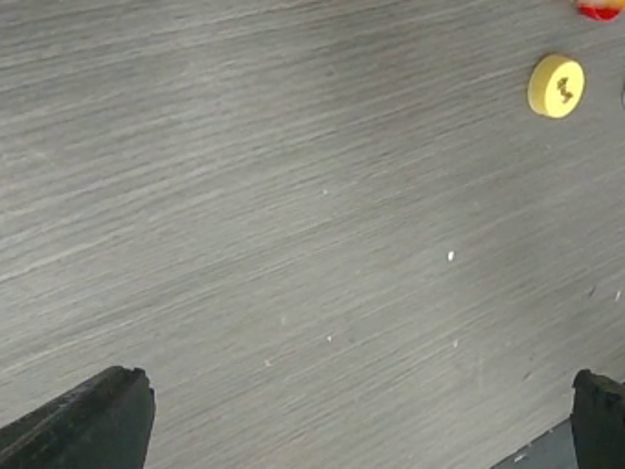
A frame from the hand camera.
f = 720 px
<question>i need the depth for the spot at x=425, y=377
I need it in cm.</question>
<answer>41 cm</answer>
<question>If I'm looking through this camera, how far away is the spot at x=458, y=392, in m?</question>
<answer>0.43 m</answer>
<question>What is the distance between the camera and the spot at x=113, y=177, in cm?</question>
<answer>27 cm</answer>
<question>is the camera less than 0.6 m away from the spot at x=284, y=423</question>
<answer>Yes</answer>
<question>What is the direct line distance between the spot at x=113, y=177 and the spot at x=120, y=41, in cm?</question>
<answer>5 cm</answer>
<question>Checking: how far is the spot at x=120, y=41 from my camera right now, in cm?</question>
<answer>25 cm</answer>
